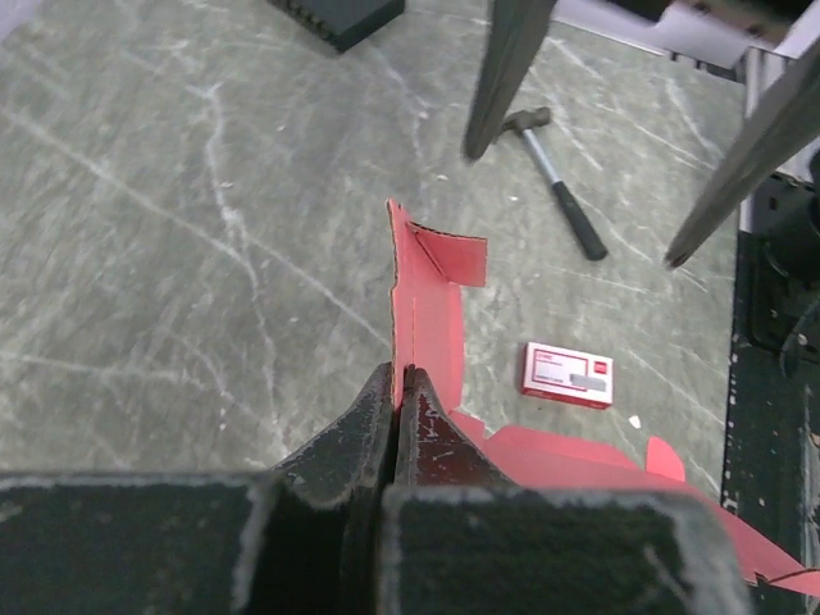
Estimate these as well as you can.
For the box at (566, 374), the width is 1.6 inches.
Measured along its longest side, the box at (566, 374) is about 2.7 inches.
